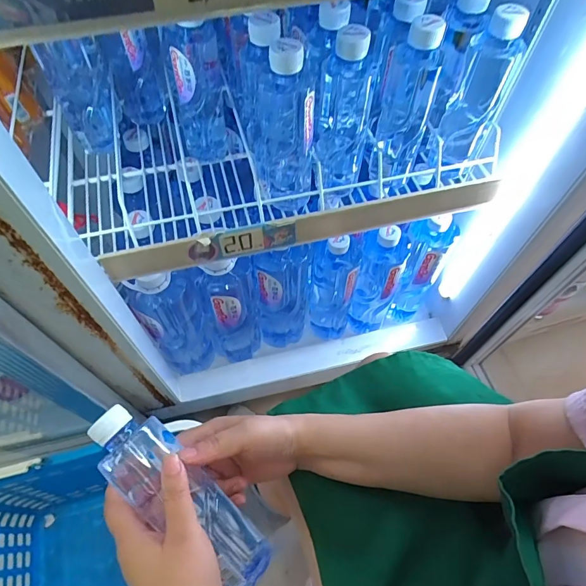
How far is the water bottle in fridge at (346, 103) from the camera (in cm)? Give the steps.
Opposite edges: (353, 23), (331, 207)
Actual span ≈ 20.2 cm
Span in pixels = √((353 - 331)² + (207 - 23)²) = 185 px
Focal length ≈ 400 px
Distance = focal length · actual span / span in pixels = 400 · 20.2 / 185 = 43.7 cm
